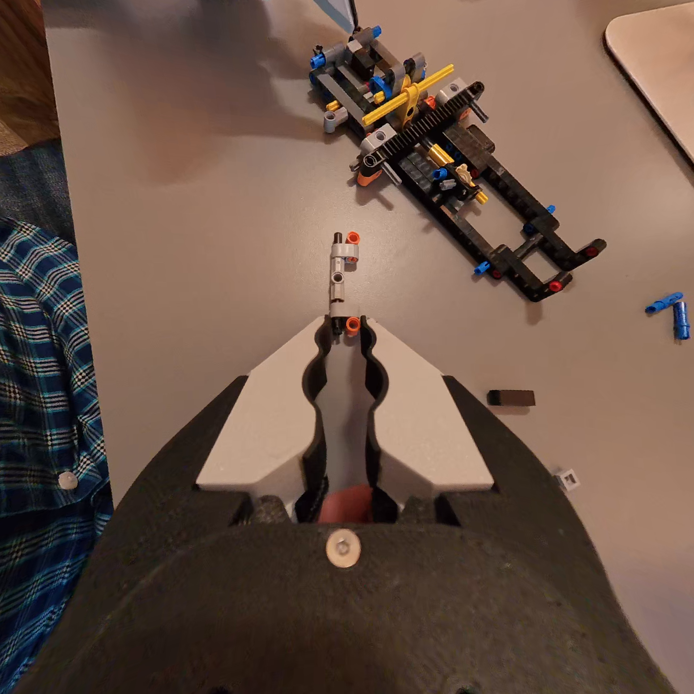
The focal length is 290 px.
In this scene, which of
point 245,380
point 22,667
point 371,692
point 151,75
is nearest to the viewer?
point 371,692

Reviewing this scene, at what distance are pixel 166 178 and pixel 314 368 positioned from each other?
15.4 centimetres

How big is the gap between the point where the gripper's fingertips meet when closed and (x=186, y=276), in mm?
89

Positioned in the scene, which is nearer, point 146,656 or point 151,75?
point 146,656

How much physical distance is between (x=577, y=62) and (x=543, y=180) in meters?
0.121

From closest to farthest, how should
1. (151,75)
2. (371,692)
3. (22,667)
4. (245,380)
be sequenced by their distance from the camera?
1. (371,692)
2. (245,380)
3. (22,667)
4. (151,75)

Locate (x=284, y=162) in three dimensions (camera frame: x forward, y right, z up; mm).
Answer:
(177, -38, 112)

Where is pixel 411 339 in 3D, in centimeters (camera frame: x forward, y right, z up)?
(15.9, 3.5, 0.4)

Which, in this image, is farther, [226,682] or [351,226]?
[351,226]

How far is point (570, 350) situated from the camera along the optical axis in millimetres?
167

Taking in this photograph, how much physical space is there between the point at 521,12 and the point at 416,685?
387 mm

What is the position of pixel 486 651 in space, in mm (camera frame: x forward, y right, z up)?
(39, 19, -41)

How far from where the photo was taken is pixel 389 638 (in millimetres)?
40

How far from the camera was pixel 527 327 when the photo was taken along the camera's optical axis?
0.551 feet

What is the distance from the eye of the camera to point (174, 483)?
0.063 m

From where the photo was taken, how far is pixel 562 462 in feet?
0.497

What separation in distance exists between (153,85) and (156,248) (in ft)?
0.369

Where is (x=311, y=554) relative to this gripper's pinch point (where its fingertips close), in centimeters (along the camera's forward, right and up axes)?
(-10.4, -0.6, -4.9)

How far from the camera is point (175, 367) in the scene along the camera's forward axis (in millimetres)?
143

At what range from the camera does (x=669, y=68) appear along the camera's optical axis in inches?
9.01

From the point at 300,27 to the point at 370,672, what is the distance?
1.032 ft

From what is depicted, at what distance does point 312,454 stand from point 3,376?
0.526 feet

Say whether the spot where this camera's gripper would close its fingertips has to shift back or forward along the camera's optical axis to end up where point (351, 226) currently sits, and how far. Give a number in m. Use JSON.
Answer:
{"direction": "forward", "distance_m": 0.019}

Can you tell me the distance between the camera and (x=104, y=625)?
0.041 meters

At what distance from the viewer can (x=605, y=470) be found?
15.3 cm

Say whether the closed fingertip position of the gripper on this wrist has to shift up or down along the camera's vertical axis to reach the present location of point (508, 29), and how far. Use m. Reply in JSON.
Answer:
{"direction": "up", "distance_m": 0.230}

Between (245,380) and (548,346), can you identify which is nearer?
(245,380)
